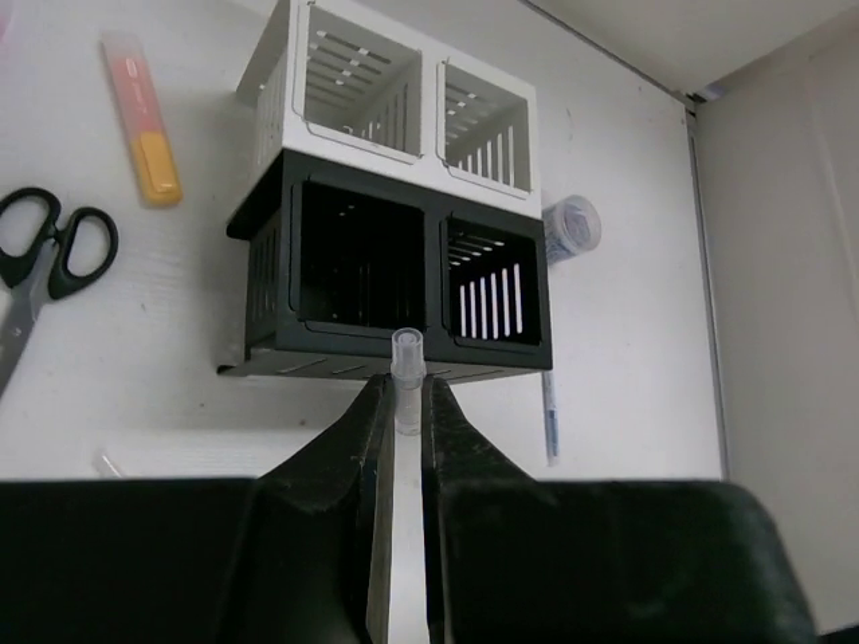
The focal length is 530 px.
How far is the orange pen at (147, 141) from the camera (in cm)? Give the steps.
Real span ≈ 12.5 cm
Edges: (119, 32), (165, 206)
Apparent span = √((165 − 119)² + (206 − 32)²) = 180 px
Depth = focal length × real span ÷ apparent span = 530 × 12.5 ÷ 180 = 36.8 cm
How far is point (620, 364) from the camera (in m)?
0.597
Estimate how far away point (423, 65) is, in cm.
33.0
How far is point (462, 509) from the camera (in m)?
0.033
